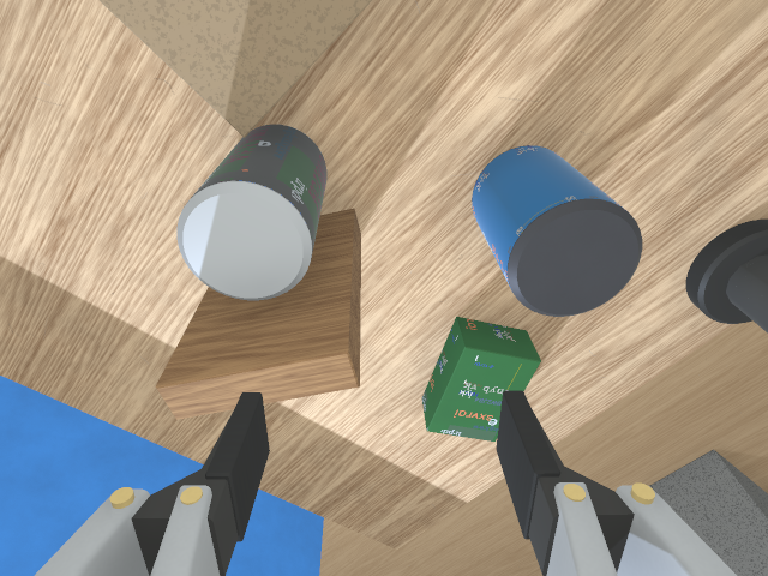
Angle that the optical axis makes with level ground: 58 deg
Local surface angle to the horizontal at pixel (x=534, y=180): 90 deg
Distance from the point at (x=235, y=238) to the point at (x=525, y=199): 16 cm
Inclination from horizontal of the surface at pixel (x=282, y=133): 90 deg
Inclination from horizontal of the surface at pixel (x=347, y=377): 1 deg
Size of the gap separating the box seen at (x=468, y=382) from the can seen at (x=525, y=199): 8 cm
